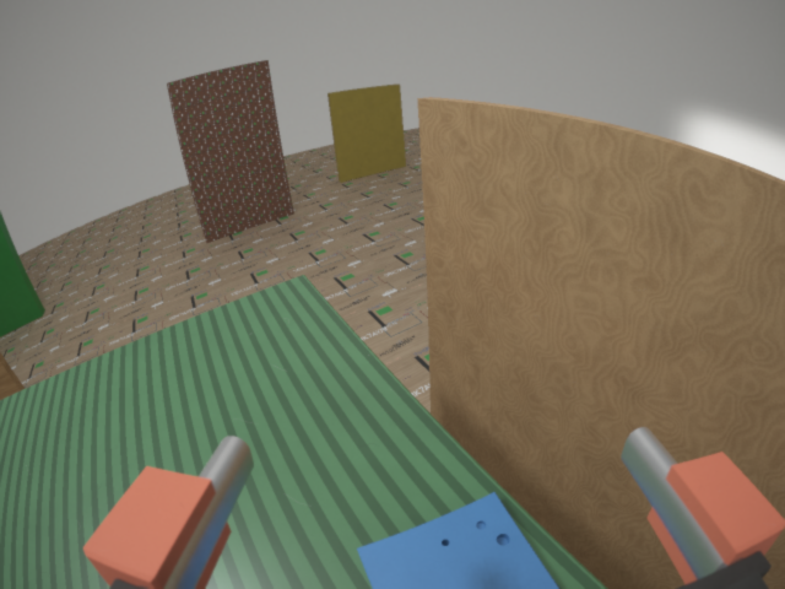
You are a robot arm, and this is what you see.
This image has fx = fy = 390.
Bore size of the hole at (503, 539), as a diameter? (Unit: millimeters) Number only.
7
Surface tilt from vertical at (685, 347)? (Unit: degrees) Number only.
0
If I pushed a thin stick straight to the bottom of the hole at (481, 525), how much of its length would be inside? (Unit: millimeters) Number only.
3
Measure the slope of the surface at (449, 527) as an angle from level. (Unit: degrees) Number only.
0
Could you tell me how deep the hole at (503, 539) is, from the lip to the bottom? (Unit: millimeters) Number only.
6
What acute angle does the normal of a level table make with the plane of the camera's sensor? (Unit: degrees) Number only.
34
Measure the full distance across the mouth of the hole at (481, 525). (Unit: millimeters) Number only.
5
